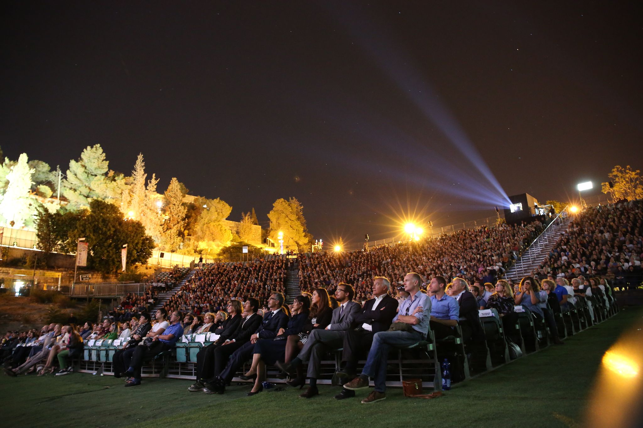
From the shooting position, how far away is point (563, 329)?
7641 mm

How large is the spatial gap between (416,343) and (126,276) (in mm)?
32165

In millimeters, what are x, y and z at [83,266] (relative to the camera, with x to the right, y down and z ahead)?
(-18014, 3971, 30750)

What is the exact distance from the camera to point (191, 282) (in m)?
27.8

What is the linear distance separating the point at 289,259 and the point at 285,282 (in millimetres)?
3098

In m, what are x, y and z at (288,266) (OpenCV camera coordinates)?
(-2.21, 3.58, 27.41)

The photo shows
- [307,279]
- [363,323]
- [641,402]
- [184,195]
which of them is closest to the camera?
[641,402]

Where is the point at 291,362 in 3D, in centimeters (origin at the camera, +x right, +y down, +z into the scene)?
(-38, 190, 521)

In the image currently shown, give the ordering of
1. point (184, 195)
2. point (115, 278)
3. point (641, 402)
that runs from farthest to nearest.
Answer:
point (184, 195)
point (115, 278)
point (641, 402)

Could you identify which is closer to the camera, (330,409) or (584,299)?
(330,409)

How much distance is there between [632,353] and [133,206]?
46.7 m

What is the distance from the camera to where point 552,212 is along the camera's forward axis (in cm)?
2686

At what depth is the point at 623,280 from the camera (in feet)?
45.1

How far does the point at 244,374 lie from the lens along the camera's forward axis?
6141mm

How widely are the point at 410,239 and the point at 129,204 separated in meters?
32.6

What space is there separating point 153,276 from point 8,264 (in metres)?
11.0

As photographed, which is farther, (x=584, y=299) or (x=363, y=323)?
(x=584, y=299)

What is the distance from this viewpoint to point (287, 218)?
188 ft

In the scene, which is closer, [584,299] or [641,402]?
[641,402]

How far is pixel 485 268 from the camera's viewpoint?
17.9 metres

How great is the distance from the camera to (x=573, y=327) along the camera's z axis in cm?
827

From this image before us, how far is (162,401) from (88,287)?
26.7 metres

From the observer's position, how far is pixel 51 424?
4.39 meters
